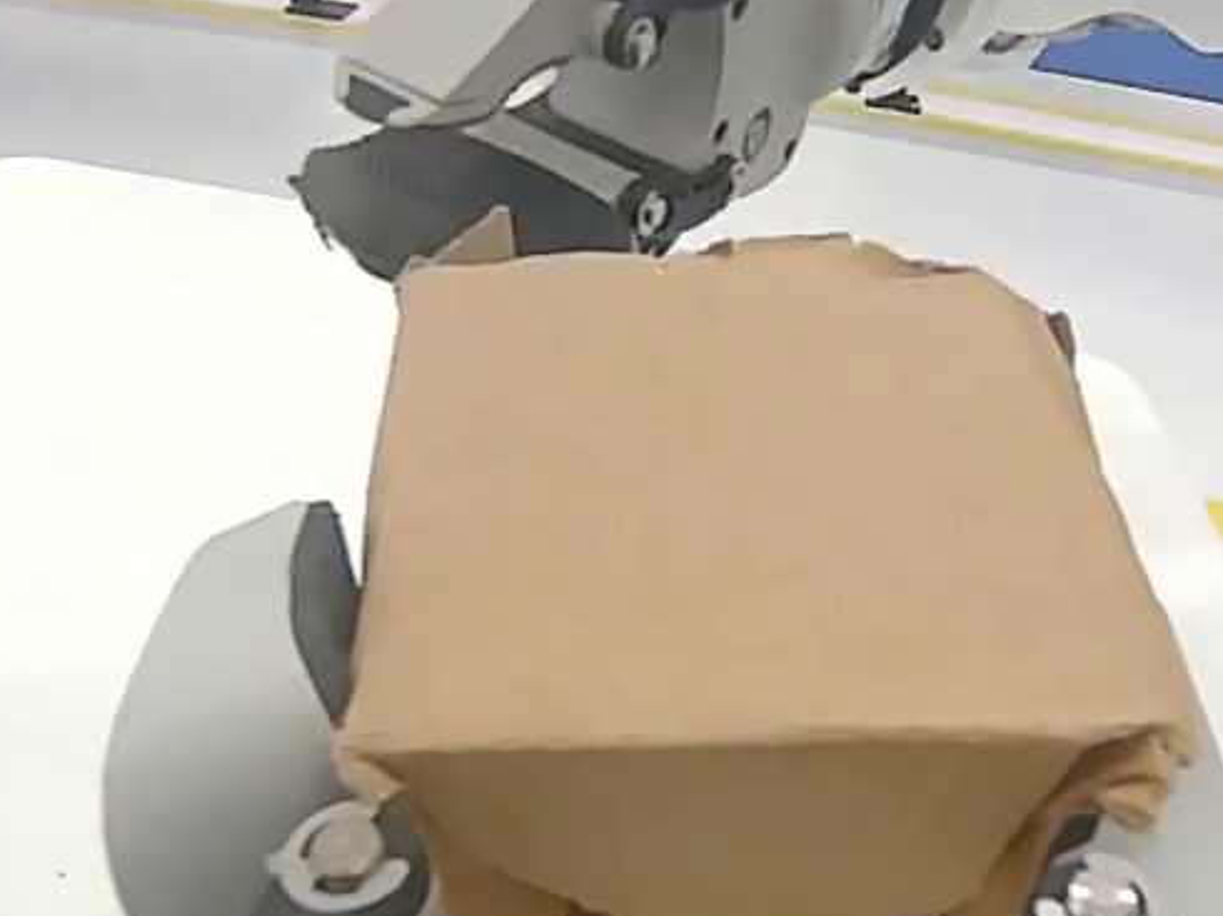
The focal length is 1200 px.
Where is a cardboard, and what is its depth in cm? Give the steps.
Position in the image: (760, 635)
Edges: (342, 729), (1191, 715)
Size in the image = sqrt((1191 - 342)**2 + (729 - 715)**2) = 849 px
Physical size ~ 6.9 cm
Distance from the camera = focal length * physical size / size in the image = 1200 * 6.9 / 849 = 9.8 cm
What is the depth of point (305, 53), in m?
2.629
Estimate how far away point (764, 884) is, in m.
0.113
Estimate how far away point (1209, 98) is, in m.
2.930
